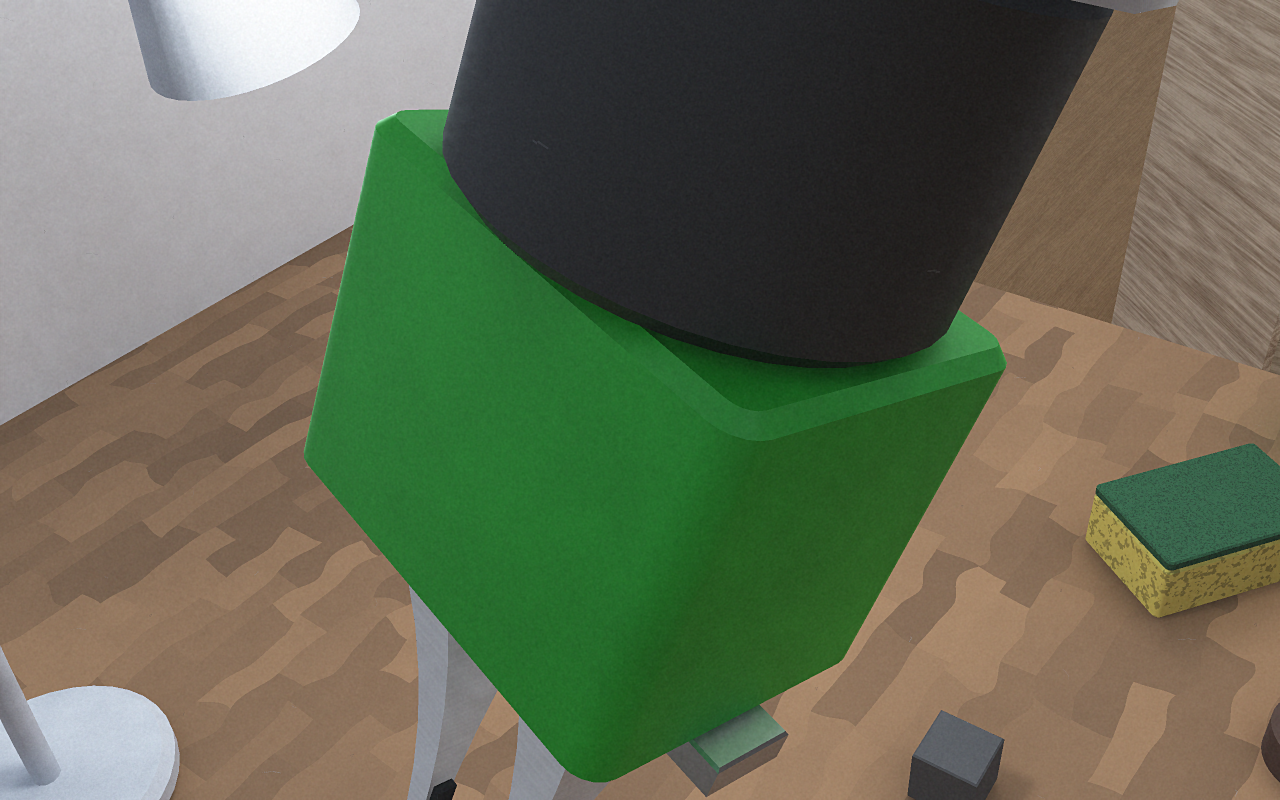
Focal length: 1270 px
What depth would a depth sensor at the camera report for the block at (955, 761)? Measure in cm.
About 56.1 centimeters.
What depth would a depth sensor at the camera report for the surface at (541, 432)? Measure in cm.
About 15.5 centimeters.
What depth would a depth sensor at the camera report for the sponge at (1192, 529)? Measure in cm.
About 65.3 centimeters.
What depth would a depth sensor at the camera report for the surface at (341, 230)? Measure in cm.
About 103.6 centimeters.
